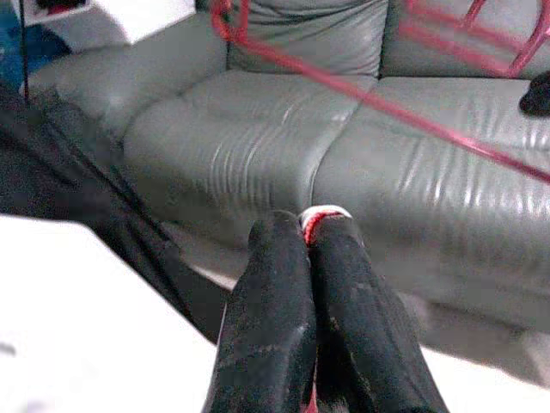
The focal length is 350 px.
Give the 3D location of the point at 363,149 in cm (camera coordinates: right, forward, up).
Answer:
(15.4, 63.2, 10.2)

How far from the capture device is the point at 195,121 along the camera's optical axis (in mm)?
776

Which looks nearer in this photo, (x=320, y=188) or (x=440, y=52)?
(x=320, y=188)

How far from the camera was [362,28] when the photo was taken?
2.883ft

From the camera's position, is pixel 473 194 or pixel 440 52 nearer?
pixel 473 194

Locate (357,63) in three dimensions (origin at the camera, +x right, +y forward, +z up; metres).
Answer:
(0.200, 0.891, 0.364)

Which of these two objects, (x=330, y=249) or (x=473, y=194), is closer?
(x=330, y=249)

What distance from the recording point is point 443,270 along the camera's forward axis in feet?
1.94

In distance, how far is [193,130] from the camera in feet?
2.45

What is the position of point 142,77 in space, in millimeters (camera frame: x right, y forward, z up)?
(-326, 830, 307)

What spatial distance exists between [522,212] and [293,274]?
546 millimetres

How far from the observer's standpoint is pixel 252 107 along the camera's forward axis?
808 mm

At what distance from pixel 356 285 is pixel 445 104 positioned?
75.7cm

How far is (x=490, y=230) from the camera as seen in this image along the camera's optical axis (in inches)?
19.85

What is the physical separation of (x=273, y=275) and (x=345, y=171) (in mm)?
554

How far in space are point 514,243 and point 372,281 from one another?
540 mm

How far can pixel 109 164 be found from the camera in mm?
846

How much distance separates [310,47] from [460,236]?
620 millimetres

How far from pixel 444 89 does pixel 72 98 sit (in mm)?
817

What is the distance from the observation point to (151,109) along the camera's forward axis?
0.81 metres

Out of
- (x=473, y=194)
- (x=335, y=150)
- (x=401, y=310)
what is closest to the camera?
(x=401, y=310)

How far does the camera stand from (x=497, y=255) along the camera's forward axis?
0.52 meters

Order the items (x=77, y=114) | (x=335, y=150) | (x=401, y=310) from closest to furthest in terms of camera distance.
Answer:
(x=401, y=310)
(x=335, y=150)
(x=77, y=114)
